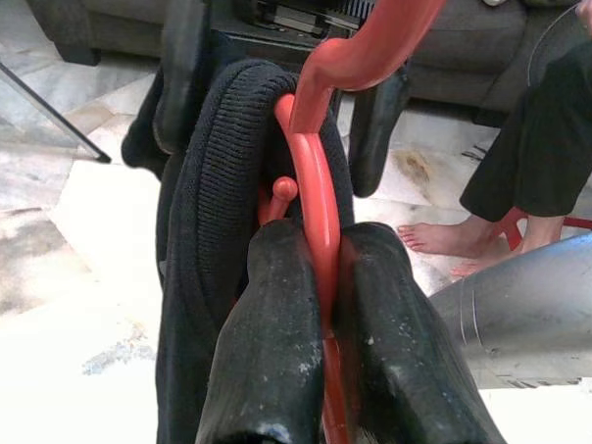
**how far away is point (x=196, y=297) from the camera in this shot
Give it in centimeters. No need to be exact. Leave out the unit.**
14

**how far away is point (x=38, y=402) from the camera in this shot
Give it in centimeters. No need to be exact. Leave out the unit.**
69

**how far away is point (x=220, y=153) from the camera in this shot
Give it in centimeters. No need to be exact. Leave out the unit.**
12

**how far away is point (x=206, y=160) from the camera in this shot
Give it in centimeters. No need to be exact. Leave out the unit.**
12

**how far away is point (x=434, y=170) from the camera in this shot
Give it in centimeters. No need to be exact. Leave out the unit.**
125

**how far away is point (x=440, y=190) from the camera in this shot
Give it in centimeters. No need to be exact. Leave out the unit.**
119

